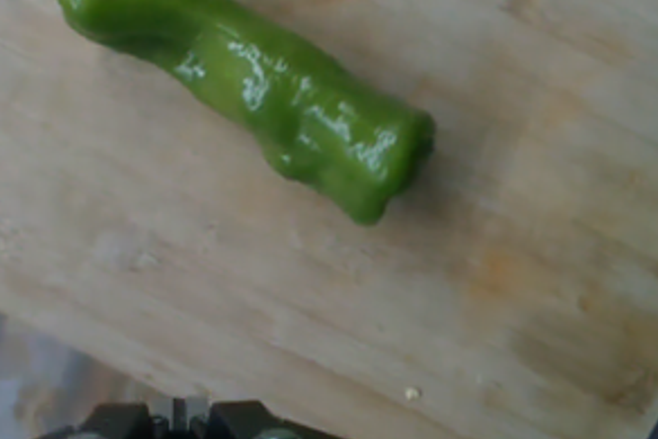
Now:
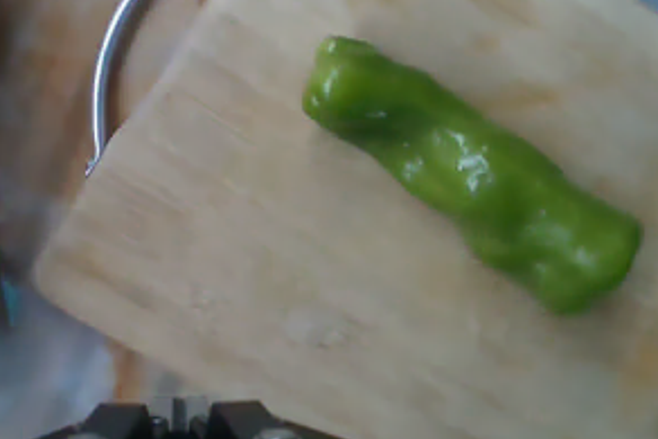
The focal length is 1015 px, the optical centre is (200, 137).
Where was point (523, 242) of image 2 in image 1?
[301, 147]
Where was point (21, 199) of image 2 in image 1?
out of view
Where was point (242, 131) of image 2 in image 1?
[24, 52]
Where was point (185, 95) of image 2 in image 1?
out of view
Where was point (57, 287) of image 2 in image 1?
out of view
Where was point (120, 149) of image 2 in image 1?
out of view
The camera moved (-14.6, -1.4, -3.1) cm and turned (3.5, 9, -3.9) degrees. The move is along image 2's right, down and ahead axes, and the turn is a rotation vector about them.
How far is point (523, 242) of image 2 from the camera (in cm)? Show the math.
Match in image 1: (301, 147)
Lens distortion: small
Without the rotation = (301, 147) rotated by (-3.5, -9, 3.9) degrees = (138, 210)
Shift in x = 138 - 523 = -385 px
Pixels from centre = 138 - 200 = -62 px
Depth = (focal length * move right - pixels from centre * move ahead) / shift = (1015 * (-14.6) - (-62) * (-3.1)) / (-385) = (-14819 - 192.2) / (-385) = -15011.2 / (-385) = 39.0 cm
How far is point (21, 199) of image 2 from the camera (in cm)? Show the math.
Match in image 1: out of view, so can't triangulate
Estimated depth ~ 42.0 cm
